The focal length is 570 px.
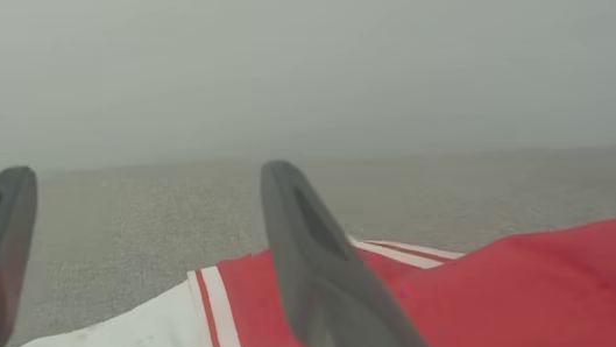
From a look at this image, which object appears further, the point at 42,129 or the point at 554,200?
the point at 42,129

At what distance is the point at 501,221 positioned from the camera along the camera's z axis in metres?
0.426

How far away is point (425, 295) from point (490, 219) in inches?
5.55

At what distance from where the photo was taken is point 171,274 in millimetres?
333

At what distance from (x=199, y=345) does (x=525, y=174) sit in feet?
1.077

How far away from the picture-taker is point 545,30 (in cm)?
72.6

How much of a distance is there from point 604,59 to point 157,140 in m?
0.550

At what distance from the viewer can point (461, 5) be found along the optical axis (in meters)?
0.678

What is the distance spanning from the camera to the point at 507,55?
0.727 metres

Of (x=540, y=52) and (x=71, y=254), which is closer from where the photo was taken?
(x=71, y=254)

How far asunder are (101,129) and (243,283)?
1.283 ft

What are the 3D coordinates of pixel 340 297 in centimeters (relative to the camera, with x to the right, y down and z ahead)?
(0.4, 1.6, 7.7)

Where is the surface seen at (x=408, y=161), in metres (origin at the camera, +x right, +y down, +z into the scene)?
(0.081, -0.011, 0.508)

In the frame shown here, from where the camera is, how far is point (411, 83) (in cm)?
70.8

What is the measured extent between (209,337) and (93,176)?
0.716 ft

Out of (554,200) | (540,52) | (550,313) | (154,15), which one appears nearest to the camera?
(550,313)

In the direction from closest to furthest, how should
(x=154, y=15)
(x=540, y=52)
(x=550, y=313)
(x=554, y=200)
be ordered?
1. (x=550, y=313)
2. (x=554, y=200)
3. (x=154, y=15)
4. (x=540, y=52)

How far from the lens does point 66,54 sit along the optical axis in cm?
57.2

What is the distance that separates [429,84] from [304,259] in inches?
25.91

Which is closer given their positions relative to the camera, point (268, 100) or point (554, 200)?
point (554, 200)

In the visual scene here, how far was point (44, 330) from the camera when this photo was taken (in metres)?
0.282

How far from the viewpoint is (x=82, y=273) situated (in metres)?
0.326

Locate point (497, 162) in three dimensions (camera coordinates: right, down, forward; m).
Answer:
(0.153, -0.010, 0.519)
